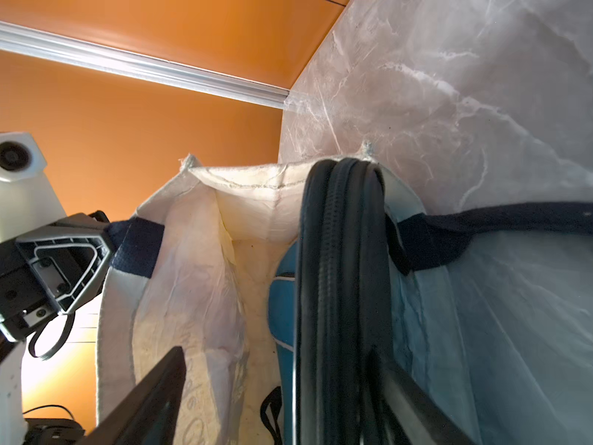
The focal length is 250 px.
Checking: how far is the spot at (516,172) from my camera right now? 0.152 m
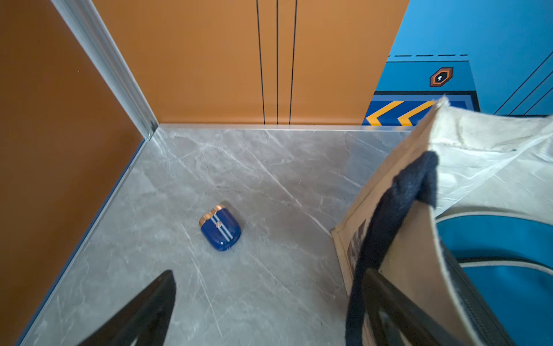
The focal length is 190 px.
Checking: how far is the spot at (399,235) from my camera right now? 0.118 m
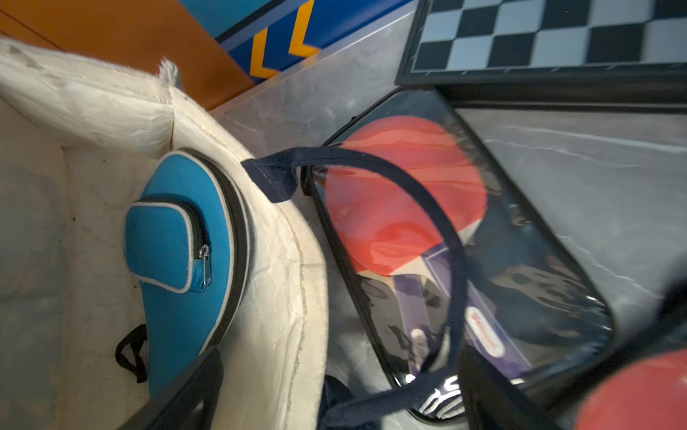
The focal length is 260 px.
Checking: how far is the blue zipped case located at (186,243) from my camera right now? 0.227 m
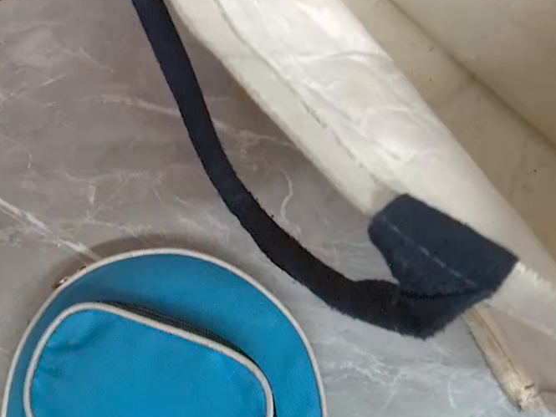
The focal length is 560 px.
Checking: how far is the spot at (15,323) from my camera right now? 0.375 m
